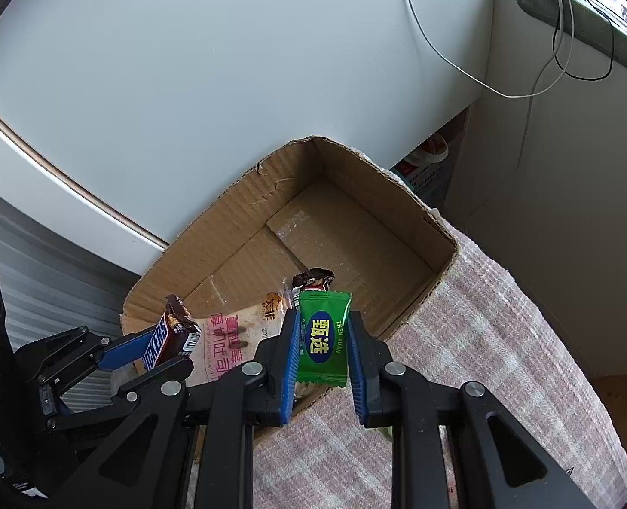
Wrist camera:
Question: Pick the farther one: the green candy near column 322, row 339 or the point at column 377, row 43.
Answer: It's the point at column 377, row 43.

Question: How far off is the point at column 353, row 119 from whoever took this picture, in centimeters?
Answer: The camera is 27.7 cm from the point at column 353, row 119.

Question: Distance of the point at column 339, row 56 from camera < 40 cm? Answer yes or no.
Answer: yes

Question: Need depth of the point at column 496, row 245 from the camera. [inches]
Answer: Somewhere near 28.0 in.

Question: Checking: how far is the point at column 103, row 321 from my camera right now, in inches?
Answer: About 15.3 in.

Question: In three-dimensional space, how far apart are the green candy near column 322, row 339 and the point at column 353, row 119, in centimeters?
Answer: Close to 25.9 cm.

